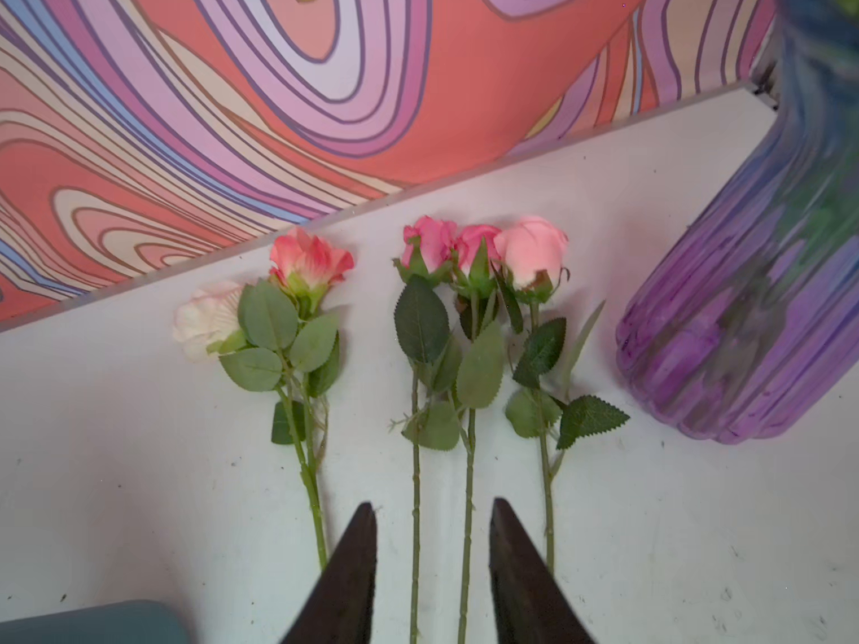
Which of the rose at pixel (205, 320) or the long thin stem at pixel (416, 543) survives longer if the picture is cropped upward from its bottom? the rose
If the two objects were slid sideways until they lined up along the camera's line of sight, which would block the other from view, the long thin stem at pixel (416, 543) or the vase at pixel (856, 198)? the vase
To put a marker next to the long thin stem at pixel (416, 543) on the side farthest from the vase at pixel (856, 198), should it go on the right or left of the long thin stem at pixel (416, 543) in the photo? left
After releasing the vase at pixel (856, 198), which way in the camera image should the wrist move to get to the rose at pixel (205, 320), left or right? left
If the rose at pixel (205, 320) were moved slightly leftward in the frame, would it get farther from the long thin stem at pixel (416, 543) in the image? yes
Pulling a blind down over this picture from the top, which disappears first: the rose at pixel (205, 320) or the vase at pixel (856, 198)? the vase
